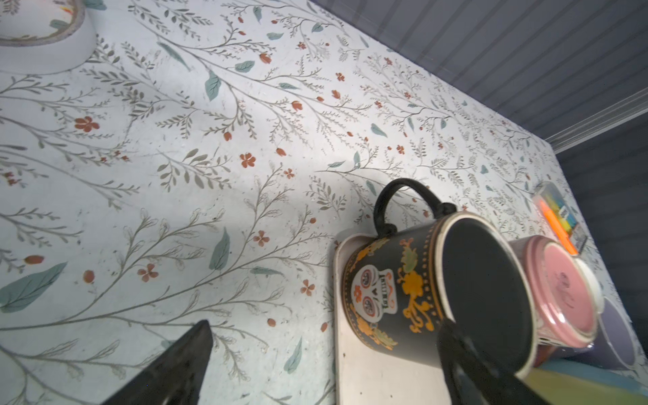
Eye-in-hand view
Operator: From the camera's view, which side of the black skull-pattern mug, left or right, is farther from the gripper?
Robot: Right.
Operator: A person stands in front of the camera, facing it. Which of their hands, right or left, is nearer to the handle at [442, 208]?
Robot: Left.
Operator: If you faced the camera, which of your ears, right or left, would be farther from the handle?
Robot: Right.
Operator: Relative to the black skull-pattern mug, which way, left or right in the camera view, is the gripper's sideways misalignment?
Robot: Left.
